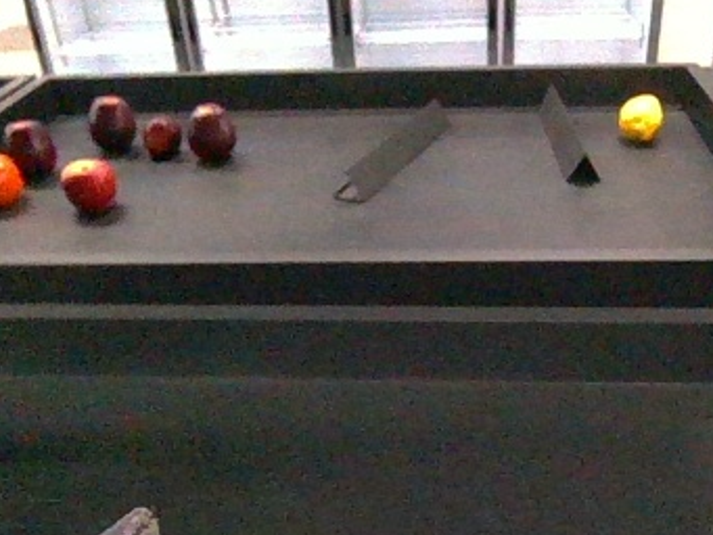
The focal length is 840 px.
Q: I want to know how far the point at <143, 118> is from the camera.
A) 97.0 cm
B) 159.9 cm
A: B
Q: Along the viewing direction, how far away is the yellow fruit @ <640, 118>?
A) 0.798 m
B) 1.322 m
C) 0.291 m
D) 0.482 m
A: B
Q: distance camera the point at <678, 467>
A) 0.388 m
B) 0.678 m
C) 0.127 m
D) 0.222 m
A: B
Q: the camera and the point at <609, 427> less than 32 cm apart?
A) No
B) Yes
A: A
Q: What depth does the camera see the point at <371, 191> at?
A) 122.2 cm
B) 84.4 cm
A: A
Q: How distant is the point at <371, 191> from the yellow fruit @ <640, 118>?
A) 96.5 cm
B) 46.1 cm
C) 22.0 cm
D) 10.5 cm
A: B
